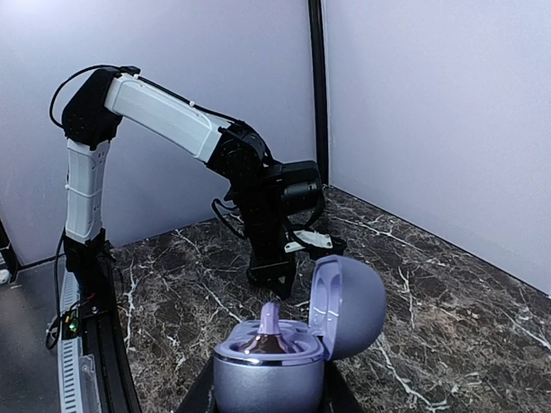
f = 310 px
The 3D distance between pixel x=4, y=169 and pixel x=264, y=406 comes to 838 mm.
Along the viewing axis, pixel x=369, y=227 lies beyond pixel x=15, y=311 by 269 mm.
The image puts pixel x=31, y=394 at a depth of 315 mm.
From where the picture was taken, pixel x=378, y=311 is about 71 mm away.
The depth of pixel x=264, y=406 is 61 mm.
Relative to the camera, pixel x=122, y=95 sits at a depth of 368 mm.
